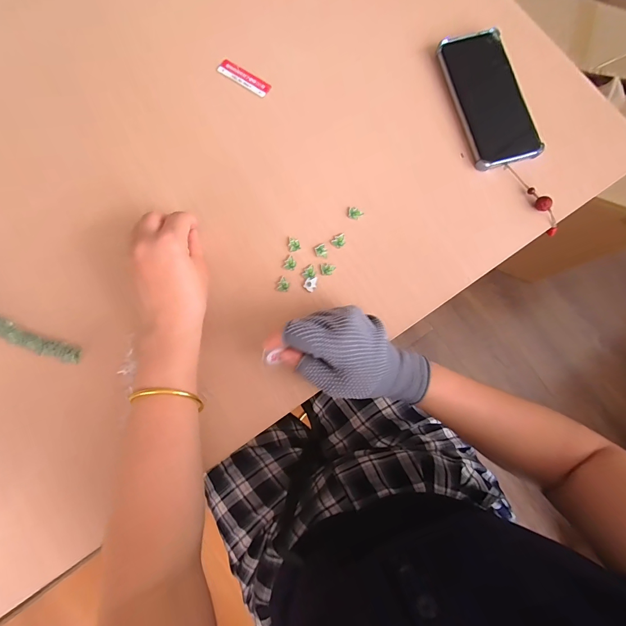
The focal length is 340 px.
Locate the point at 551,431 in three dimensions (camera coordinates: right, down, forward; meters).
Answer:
(0.228, 0.113, 0.326)

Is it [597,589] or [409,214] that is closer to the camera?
[597,589]

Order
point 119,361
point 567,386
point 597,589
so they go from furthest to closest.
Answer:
point 567,386 > point 119,361 > point 597,589

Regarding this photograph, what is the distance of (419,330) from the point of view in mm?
1117

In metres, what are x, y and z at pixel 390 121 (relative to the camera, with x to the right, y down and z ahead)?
(0.093, -0.229, 0.409)

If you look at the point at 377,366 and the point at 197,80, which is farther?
the point at 197,80

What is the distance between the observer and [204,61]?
42.3cm

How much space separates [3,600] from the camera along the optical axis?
318 millimetres

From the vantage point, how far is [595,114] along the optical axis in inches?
15.85

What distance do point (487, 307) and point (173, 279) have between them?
1064 mm

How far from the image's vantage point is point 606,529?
275mm

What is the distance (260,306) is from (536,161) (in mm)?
380

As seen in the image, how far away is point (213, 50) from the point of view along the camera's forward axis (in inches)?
16.75

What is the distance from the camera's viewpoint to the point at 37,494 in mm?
346

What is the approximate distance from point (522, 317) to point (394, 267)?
3.025ft

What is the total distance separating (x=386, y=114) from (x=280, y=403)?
1.177 feet

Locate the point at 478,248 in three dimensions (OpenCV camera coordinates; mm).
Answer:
(189, -74, 390)

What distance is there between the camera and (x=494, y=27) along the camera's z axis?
0.413 m

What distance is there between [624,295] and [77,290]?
4.817 feet

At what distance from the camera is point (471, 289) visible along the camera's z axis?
3.671 feet

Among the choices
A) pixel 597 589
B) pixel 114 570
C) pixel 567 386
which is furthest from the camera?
pixel 567 386

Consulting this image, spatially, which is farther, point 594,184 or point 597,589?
point 594,184

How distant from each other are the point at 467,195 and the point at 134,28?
1.516 ft
